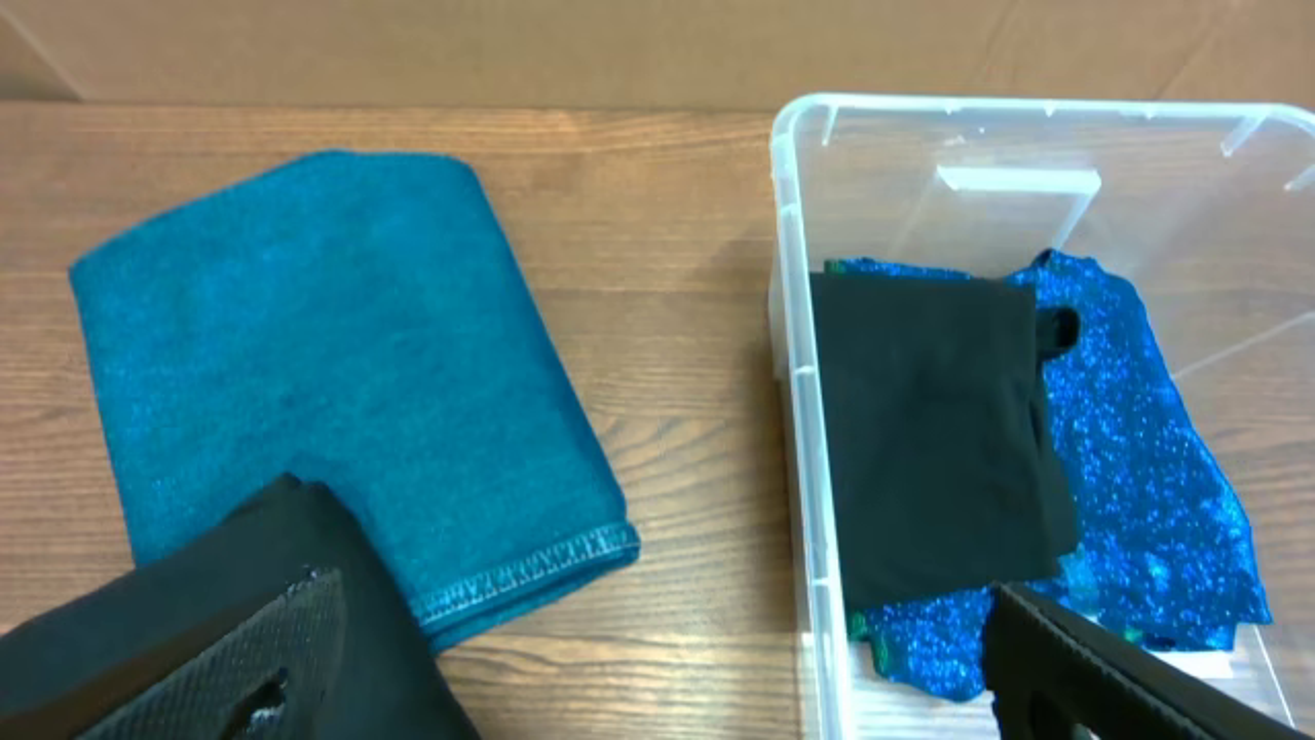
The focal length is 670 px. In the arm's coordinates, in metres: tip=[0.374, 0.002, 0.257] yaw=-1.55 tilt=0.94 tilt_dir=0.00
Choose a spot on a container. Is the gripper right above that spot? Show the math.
Container: pixel (1161, 188)
Where the gripper would land: (644, 690)
Error right in the image ~ 0.285 m
Error up in the image ~ 0.250 m
Image right, in the arm's axes = (cos(yaw), sin(yaw)) = (cos(-1.55), sin(-1.55)) = (0.021, -1.000)
Image up, in the arm's axes = (-sin(yaw), cos(yaw)) = (1.000, 0.021)
Move = error right * image right + error up * image up = 0.285 * (0.021, -1.000) + 0.250 * (1.000, 0.021) = (0.256, -0.280) m
Target = tip + move = (0.374, 0.002) + (0.256, -0.280) = (0.630, -0.278) m
Distance to move = sqrt(0.256**2 + (-0.280)**2) = 0.379 m
Lined up (within 0.02 m)? 0.379 >= 0.02, so no
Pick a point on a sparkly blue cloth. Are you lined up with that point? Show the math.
Sparkly blue cloth: pixel (1161, 574)
Where the gripper would land: (644, 690)
Error right in the image ~ 0.252 m
Error up in the image ~ 0.050 m
Image right, in the arm's axes = (cos(yaw), sin(yaw)) = (cos(-1.55), sin(-1.55)) = (0.021, -1.000)
Image up, in the arm's axes = (-sin(yaw), cos(yaw)) = (1.000, 0.021)
Move = error right * image right + error up * image up = 0.252 * (0.021, -1.000) + 0.050 * (1.000, 0.021) = (0.055, -0.251) m
Target = tip + move = (0.374, 0.002) + (0.055, -0.251) = (0.429, -0.249) m
Distance to move = sqrt(0.055**2 + (-0.251)**2) = 0.257 m
Lined up (within 0.02 m)? 0.257 >= 0.02, so no
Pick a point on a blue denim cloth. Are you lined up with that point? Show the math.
Blue denim cloth: pixel (321, 348)
Where the gripper would land: (644, 690)
Error right in the image ~ -0.174 m
Error up in the image ~ 0.160 m
Image right, in the arm's axes = (cos(yaw), sin(yaw)) = (cos(-1.55), sin(-1.55)) = (0.021, -1.000)
Image up, in the arm's axes = (-sin(yaw), cos(yaw)) = (1.000, 0.021)
Move = error right * image right + error up * image up = -0.174 * (0.021, -1.000) + 0.160 * (1.000, 0.021) = (0.156, 0.177) m
Target = tip + move = (0.374, 0.002) + (0.156, 0.177) = (0.530, 0.179) m
Distance to move = sqrt(0.156**2 + 0.177**2) = 0.236 m
Lined up (within 0.02 m)? 0.236 >= 0.02, so no
